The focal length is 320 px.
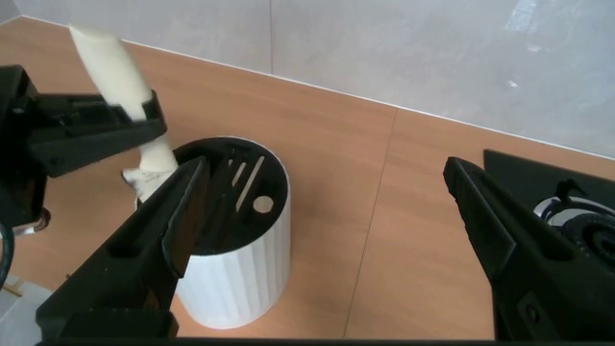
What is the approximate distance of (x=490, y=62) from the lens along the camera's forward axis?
1.932ft

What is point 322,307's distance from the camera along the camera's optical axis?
0.43 m

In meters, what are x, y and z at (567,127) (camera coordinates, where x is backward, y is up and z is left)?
(-0.630, 0.094, -0.537)

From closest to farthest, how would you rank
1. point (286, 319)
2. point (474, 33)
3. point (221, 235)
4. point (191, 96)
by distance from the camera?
point (221, 235) → point (286, 319) → point (474, 33) → point (191, 96)

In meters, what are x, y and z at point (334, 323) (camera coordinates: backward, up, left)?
(-0.417, -0.202, -0.039)

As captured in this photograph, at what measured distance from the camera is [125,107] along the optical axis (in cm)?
22.1

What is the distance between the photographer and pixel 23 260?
1.480 feet

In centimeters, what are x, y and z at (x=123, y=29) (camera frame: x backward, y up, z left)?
(-82.6, 38.6, 49.0)

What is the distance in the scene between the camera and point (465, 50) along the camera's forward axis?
587 millimetres

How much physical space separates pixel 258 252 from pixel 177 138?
0.44 m

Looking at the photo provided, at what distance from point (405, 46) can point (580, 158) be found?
437 mm

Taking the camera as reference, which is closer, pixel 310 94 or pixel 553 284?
pixel 553 284

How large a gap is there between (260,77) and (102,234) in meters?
0.49

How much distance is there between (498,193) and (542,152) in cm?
71.4

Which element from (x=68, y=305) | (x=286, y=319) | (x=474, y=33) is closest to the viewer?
(x=68, y=305)

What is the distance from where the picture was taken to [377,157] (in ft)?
2.08

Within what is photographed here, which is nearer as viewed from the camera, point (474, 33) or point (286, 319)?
point (286, 319)

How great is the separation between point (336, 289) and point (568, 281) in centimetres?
40.7

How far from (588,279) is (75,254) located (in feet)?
1.89

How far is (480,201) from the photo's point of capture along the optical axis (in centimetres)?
9.5

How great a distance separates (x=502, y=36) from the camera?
0.55 meters

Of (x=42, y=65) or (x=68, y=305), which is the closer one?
(x=68, y=305)

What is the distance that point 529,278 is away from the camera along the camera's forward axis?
7.6 centimetres
